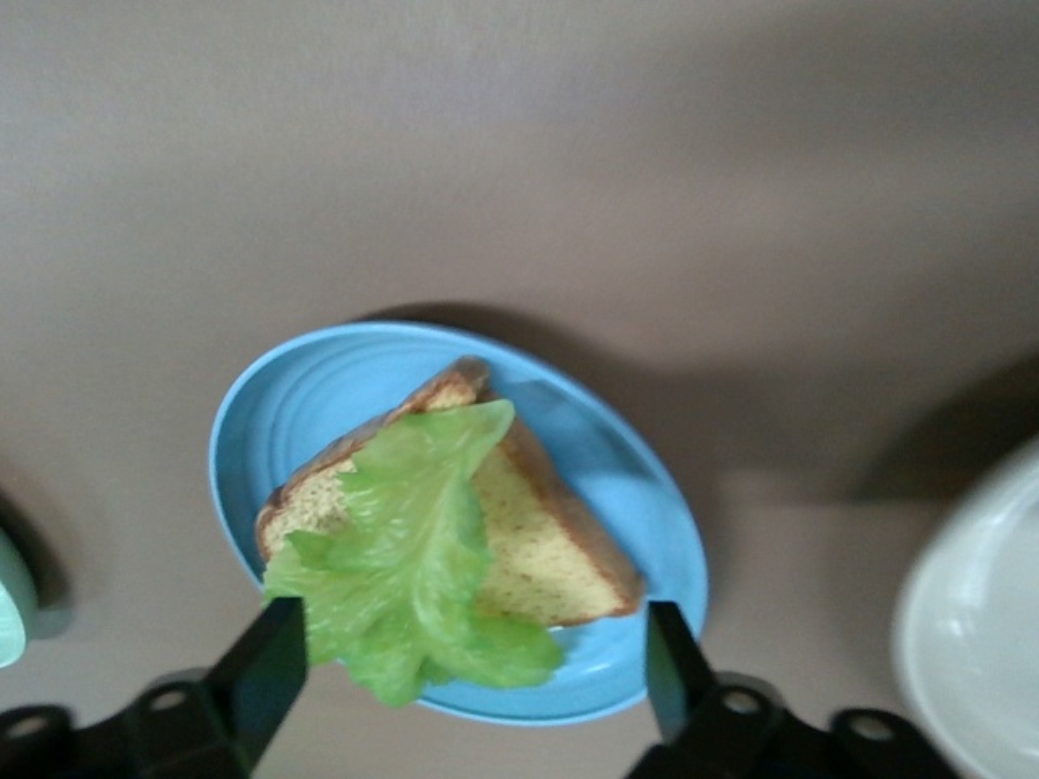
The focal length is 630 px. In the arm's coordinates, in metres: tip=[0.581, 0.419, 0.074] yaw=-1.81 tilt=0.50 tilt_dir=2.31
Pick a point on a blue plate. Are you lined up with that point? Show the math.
Blue plate: at (349, 387)
Where the gripper would land: (535, 494)
Error right in the image ≈ -0.072 m
Error up in the image ≈ 0.024 m
Image right, in the arm's axes = (cos(yaw), sin(yaw)) = (cos(-1.81), sin(-1.81)) = (-0.237, -0.972)
Image up, in the arm's axes = (-sin(yaw), cos(yaw)) = (0.972, -0.237)
Move = error right × image right + error up × image up = -0.072 × (-0.237, -0.972) + 0.024 × (0.972, -0.237) = (0.040, 0.064) m
Target = tip + move = (0.581, 0.419) + (0.040, 0.064) = (0.621, 0.483) m
Length of the move = √(0.040² + 0.064²) = 0.075 m
Lined up (within 0.02 m)? 0.075 ≥ 0.02, so no
